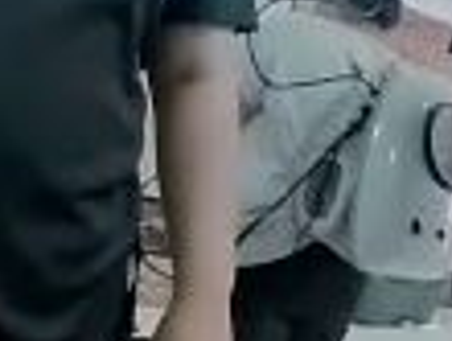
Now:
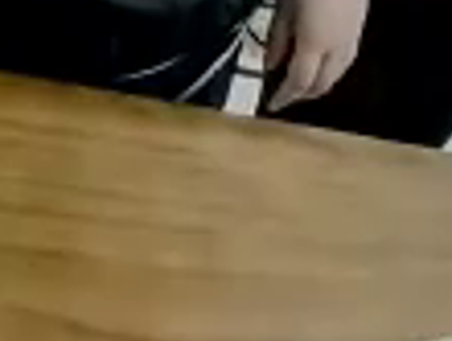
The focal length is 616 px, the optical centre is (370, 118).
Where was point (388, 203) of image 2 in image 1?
out of view
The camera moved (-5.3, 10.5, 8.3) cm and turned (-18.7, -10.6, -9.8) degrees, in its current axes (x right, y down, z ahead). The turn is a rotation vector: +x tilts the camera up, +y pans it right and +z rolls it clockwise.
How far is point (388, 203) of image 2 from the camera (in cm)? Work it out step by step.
Same point in image 1: out of view, so can't triangulate
Depth ≈ 36.9 cm
